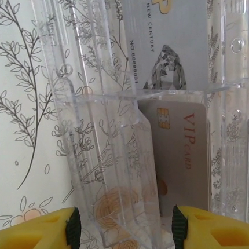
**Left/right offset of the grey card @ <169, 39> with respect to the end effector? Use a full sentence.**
For the fingers to line up with the grey card @ <169, 39>, the hand should shift 0.021m to the right.

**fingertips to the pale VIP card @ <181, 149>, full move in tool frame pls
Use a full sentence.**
The TCP reaches the pale VIP card @ <181, 149> after a tool-frame translation of 0.029m to the right, 0.012m up and 0.036m forward.

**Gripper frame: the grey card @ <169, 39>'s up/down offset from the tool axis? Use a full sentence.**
Viewed through the wrist-mounted camera, the grey card @ <169, 39> is displaced vertically from the gripper's boresight by 0.066m up.

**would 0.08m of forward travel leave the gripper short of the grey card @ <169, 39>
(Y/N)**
N.

